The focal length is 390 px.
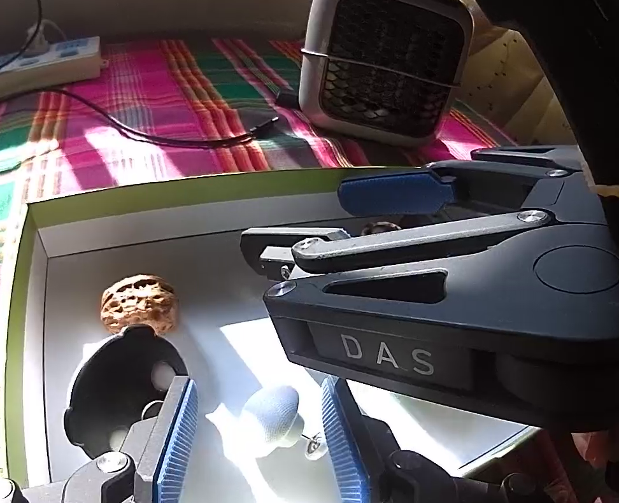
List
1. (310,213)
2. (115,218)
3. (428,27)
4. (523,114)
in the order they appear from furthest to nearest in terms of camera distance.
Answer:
(523,114) > (428,27) > (310,213) > (115,218)

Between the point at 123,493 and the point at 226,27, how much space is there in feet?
1.862

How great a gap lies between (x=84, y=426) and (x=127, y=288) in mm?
54

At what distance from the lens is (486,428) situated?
0.147 meters

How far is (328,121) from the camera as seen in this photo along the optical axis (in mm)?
278

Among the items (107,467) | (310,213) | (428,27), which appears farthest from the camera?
(428,27)

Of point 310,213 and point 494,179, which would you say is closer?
point 494,179

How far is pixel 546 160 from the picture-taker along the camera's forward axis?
118mm

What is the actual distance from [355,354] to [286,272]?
0.171ft

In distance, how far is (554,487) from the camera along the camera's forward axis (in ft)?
0.429

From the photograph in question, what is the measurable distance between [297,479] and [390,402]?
0.164 feet

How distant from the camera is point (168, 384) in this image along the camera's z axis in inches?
4.40

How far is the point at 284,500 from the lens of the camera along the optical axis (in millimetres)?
112

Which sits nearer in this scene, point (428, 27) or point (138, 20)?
point (428, 27)

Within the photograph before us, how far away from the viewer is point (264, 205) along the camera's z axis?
0.188m

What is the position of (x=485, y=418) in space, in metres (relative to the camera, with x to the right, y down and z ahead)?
(0.081, 0.071, 0.151)

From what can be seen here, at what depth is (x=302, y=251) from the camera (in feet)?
0.347

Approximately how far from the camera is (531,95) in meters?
0.680

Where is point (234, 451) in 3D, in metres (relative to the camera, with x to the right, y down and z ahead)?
(-0.024, 0.068, 0.120)

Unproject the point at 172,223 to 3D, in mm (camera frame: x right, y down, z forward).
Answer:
(-63, -14, 173)

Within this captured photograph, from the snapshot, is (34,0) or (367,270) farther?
(34,0)

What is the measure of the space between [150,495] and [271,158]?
216 mm
